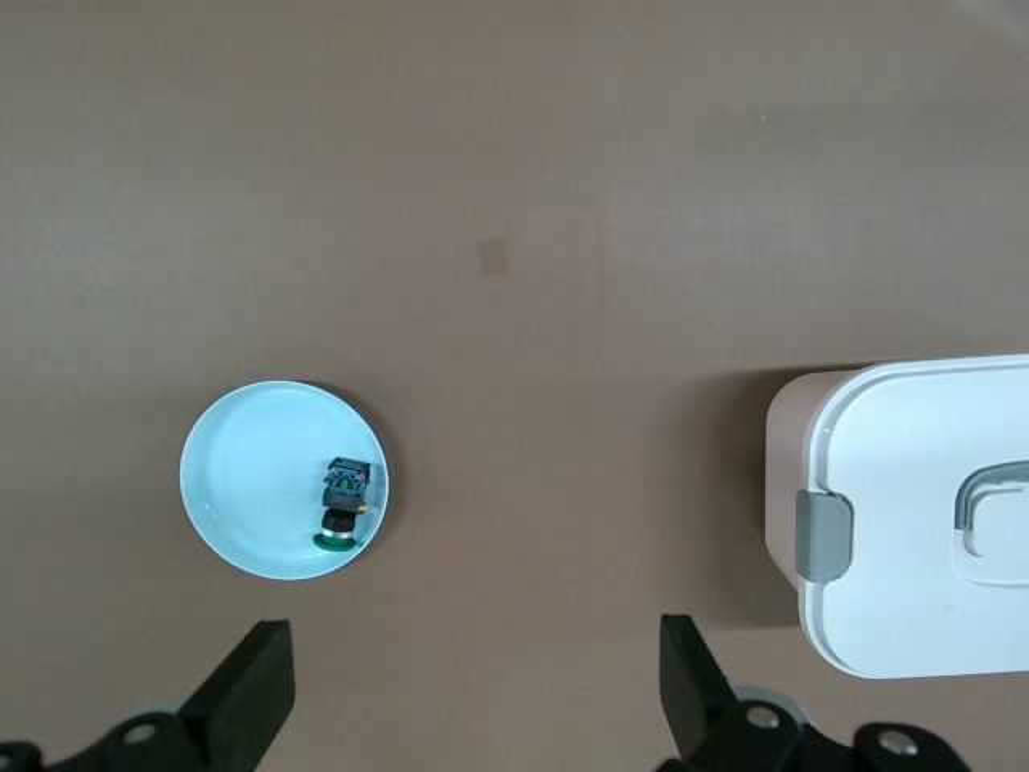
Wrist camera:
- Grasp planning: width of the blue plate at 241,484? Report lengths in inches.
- 7.3 in.
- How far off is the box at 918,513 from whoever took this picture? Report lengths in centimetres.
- 43.0 cm.
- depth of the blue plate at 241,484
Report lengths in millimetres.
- 566 mm.
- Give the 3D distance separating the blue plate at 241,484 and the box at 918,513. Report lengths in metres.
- 0.548 m.
